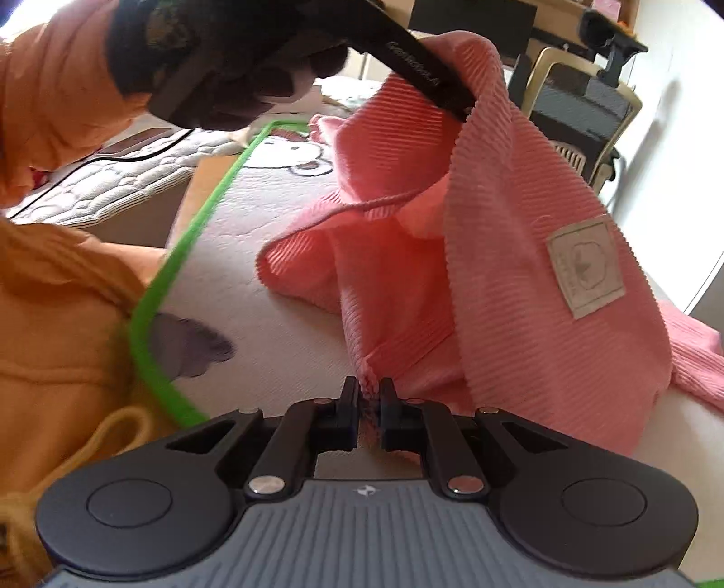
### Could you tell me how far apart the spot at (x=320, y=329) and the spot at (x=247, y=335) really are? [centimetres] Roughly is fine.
5 cm or so.

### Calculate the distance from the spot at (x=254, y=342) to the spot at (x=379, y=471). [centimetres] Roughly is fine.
Estimated: 11 cm.

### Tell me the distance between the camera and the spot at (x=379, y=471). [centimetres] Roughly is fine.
Depth: 15 cm.

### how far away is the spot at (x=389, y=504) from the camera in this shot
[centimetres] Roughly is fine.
5 cm from the camera.

